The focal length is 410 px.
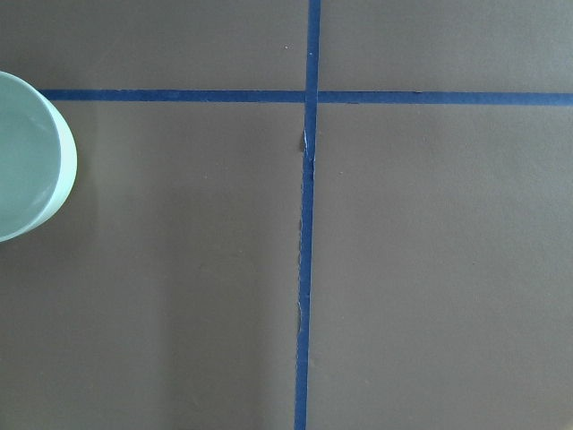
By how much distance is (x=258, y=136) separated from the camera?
1.177ft

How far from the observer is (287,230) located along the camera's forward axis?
1.179 feet

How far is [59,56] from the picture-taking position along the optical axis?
1.214 feet

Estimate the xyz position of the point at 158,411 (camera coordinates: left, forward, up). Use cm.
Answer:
(11.6, 37.3, -17.8)

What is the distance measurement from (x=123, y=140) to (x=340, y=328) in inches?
9.97

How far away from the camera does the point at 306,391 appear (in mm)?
362

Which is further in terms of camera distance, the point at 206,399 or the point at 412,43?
the point at 206,399

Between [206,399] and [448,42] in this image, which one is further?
[206,399]

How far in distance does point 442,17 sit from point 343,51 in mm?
86

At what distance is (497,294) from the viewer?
34.8 cm

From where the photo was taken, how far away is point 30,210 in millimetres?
364

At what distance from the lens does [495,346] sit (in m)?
0.350

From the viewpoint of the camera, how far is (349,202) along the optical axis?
1.164ft

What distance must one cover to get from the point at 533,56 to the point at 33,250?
1.527 feet

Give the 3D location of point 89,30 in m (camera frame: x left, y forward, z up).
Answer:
(0.176, 0.367, 0.162)

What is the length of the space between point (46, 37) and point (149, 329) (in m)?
0.278

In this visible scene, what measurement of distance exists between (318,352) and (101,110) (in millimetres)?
287

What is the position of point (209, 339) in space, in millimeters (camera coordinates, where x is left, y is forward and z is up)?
(70, 367, -111)

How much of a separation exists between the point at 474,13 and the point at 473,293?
0.233m

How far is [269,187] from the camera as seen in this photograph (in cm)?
35.9
